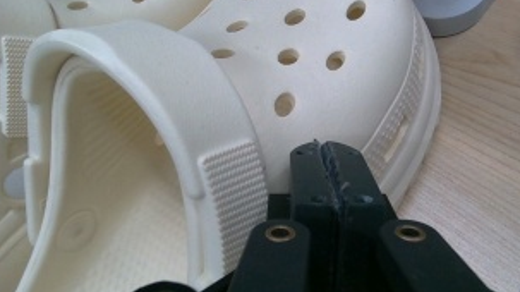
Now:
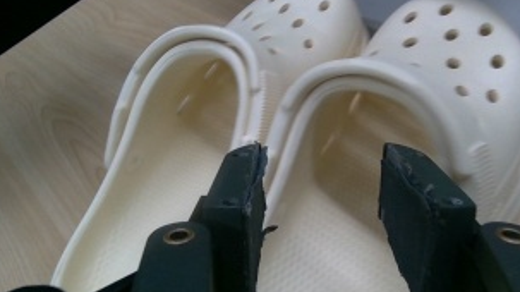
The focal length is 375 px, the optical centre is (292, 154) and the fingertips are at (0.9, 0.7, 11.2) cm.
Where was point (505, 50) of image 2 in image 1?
out of view
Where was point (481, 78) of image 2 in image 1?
[326, 35]
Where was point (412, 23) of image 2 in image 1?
out of view
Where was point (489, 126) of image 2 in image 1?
[314, 103]
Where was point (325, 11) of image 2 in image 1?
out of view
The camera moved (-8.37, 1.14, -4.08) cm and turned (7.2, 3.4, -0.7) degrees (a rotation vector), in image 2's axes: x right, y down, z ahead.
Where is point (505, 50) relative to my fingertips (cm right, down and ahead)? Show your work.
Same point in image 1: out of view, so can't triangulate
Depth ≈ 18.1 cm
Right of the camera = (x - centre x) × depth / focal length = (505 - 292) × 18.1 / 375 = 10.3 cm
Down from the camera = (y - centre y) × depth / focal length = (50 - 154) × 18.1 / 375 = -5.0 cm
From the fingertips = (right, down, depth) - fingertips = (10.3, -5.0, 18.1) - (0.9, 0.7, 11.2) = (9.4, -5.7, 6.9) cm
If I closed now, would that point be between the fingertips? no
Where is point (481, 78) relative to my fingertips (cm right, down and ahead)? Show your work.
Same point in image 1: (326, 35)
Lens distortion: small
With the camera's turn undone = (326, 35) rotated by (-7.2, -3.4, 0.7) degrees = (304, 86)
Shift in x = 304 - 481 = -177 px
Pixels from centre = 304 - 292 = 12 px
Depth = (focal length × move right - pixels from centre × move ahead) / shift = (375 × (-8.37) - 12 × (-4.08)) / (-177) = (-3138.75 - (-48.96)) / (-177) = -3089.79 / (-177) = 17.5 cm
Right of the camera = (x - centre x) × depth / focal length = (481 - 292) × 17.5 / 375 = 8.8 cm
Down from the camera = (y - centre y) × depth / focal length = (78 - 154) × 17.5 / 375 = -3.5 cm
From the fingertips = (right, down, depth) - fingertips = (8.8, -3.5, 17.5) - (0.9, 0.7, 11.2) = (7.9, -4.2, 6.3) cm
If I closed now, would that point be between the fingertips? no
